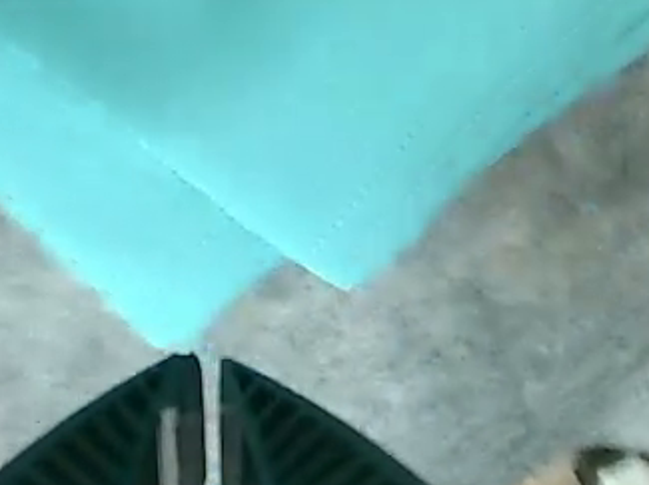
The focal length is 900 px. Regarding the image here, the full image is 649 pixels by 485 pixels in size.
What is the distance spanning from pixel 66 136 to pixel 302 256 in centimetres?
5.1

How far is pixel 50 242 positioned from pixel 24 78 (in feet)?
0.10

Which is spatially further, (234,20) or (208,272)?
(208,272)

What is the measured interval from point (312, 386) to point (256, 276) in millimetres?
33

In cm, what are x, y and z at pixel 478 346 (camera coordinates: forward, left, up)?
(19.9, -3.3, -2.3)

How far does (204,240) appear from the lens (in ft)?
0.55

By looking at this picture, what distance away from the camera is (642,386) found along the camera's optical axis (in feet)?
0.72

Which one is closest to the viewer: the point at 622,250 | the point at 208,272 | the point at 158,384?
the point at 158,384

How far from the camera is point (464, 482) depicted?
22.4 centimetres

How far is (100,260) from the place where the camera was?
164 millimetres

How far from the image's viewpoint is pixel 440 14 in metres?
0.15

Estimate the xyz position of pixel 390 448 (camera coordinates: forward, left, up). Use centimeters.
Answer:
(21.0, -1.5, -4.7)

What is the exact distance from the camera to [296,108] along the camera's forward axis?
0.512 ft

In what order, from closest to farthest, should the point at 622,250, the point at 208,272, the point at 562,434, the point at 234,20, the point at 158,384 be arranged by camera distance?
the point at 158,384 → the point at 234,20 → the point at 208,272 → the point at 622,250 → the point at 562,434

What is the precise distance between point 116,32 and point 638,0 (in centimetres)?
8.9

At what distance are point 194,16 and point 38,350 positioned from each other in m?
0.07

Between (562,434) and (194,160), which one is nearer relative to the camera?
(194,160)

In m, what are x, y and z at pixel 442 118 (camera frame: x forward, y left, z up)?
(0.164, -0.021, 0.022)

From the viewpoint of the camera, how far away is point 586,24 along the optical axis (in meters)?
0.16

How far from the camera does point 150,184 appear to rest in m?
0.16

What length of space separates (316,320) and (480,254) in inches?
1.40

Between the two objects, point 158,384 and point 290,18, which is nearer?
point 158,384

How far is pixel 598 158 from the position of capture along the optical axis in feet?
0.58
